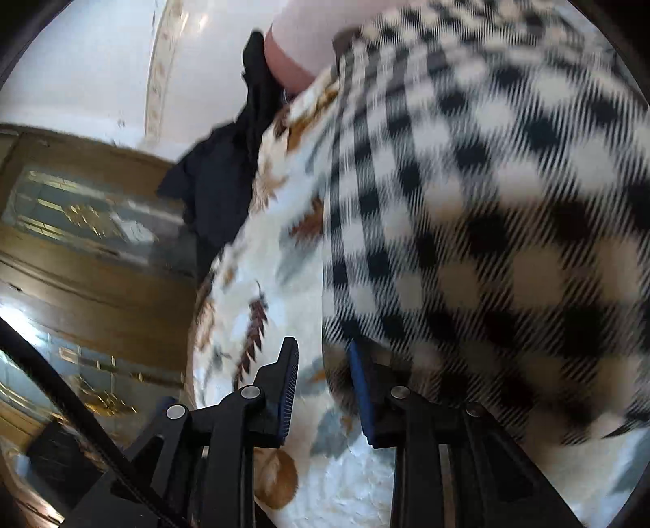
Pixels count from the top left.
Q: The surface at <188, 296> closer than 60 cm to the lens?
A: no
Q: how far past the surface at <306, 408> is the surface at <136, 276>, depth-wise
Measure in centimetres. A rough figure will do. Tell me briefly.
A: by 77 cm
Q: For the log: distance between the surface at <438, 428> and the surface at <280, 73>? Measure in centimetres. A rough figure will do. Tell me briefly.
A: About 59 cm.
